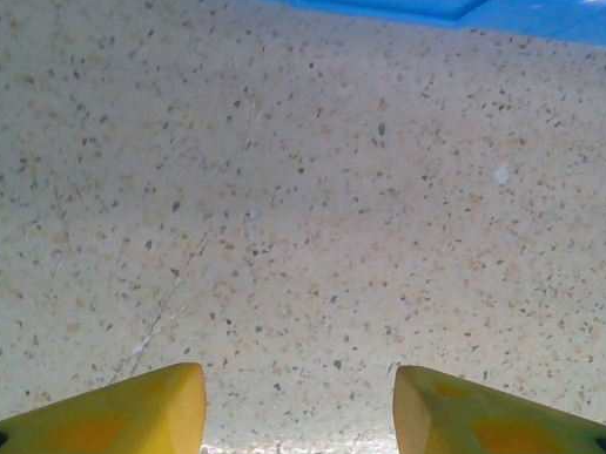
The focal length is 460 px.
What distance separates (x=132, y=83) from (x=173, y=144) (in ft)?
0.095

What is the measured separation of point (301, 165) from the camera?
0.642 ft

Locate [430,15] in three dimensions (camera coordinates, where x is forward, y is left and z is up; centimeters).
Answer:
(17.8, -5.0, 8.3)

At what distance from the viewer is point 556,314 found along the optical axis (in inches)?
8.86

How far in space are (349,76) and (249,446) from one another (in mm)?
164

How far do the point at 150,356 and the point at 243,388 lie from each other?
41mm

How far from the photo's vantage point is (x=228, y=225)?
0.621ft

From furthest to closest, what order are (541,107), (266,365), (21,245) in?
(541,107) → (266,365) → (21,245)

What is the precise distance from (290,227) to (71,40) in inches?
4.50

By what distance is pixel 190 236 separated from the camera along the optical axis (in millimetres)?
186

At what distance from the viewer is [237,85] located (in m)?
0.189

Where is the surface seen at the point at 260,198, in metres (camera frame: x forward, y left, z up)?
(0.192, 0.018, 0.012)

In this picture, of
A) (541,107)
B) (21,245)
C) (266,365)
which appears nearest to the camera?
(21,245)

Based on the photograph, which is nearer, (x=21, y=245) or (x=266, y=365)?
(x=21, y=245)

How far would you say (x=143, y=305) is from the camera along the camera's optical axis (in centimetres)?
18.2

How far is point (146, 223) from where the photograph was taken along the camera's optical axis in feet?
0.597

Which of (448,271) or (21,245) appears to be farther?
(448,271)

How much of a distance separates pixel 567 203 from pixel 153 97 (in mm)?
199

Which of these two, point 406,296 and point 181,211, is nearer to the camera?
point 181,211

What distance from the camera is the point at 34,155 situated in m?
0.172

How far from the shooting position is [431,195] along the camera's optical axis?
209mm

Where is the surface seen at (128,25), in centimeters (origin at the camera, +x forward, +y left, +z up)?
(17.9, 7.0, 8.1)
